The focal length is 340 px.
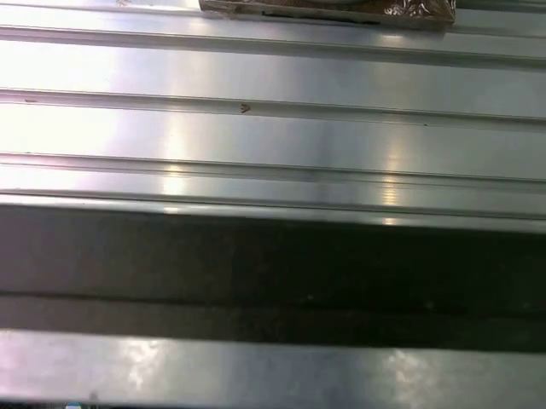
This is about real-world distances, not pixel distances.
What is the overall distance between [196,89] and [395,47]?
130mm

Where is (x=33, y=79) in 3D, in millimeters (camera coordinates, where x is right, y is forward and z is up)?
(-149, 210, 81)

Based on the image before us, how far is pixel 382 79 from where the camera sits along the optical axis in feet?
0.710

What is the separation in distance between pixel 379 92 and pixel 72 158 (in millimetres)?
198

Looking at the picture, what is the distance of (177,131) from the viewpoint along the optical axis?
0.213 metres

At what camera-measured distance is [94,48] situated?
212 millimetres

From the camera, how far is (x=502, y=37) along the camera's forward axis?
0.220 m

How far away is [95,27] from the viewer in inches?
8.33

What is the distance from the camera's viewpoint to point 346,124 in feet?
0.709

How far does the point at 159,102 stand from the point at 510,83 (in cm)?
22.9

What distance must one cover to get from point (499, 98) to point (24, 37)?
30.7 cm

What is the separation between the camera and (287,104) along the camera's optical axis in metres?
0.217

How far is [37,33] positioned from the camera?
211 mm

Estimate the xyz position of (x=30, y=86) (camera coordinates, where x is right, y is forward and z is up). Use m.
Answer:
(-0.150, 0.209, 0.076)

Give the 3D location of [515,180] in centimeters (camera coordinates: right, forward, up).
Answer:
(15.4, 21.1, 1.8)

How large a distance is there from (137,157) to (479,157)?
216 millimetres

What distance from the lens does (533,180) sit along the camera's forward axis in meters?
0.210
